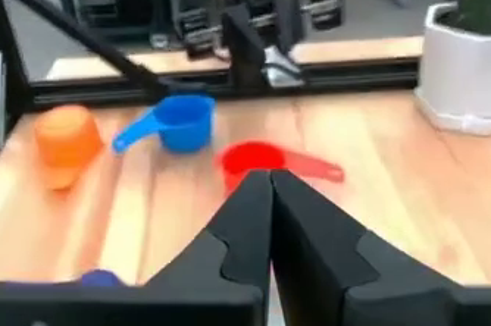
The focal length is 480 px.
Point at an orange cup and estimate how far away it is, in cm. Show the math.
Location: (68, 141)
Endpoints: (60, 106), (77, 178)
Size in the image = √((77 − 60)² + (178 − 106)²) = 74 px
Actual size ≈ 9.7 cm
Depth = focal length × actual size / size in the image = 480 × 9.7 / 74 = 62.9 cm
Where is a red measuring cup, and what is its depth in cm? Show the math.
Location: (249, 156)
Endpoints: (223, 168), (319, 159)
Size in the image = √((319 − 223)² + (168 − 159)²) = 96 px
Actual size ≈ 10.8 cm
Depth = focal length × actual size / size in the image = 480 × 10.8 / 96 = 54.0 cm
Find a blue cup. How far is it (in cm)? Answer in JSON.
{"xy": [177, 119], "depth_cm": 63.3}
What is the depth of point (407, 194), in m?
0.533
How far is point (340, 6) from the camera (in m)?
0.521
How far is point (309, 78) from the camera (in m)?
0.724
